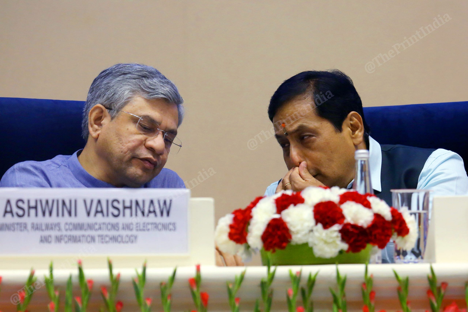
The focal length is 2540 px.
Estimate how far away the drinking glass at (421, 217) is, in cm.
498.0
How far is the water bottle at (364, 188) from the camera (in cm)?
504.1
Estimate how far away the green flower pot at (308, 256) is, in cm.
486.8
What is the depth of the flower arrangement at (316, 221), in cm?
486.7
